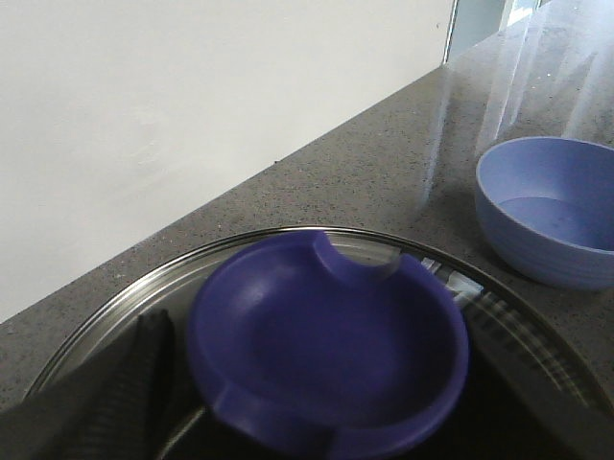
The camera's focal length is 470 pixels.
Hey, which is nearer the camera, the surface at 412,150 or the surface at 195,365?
The surface at 195,365.

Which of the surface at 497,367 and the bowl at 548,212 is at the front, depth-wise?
The surface at 497,367.

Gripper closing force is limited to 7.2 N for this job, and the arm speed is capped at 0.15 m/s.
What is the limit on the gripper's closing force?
7.2 N

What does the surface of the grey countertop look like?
It is covered in fine speckles.

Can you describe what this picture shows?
A shiny dark blue object sits in front of a round dark item with a metallic rim on a grey speckled surface, with a light blue bowl or cup to the right and a pale area at the upper left.

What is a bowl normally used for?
A bowl is normally used to hold or serve food.

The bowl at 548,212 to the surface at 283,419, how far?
38.7cm.

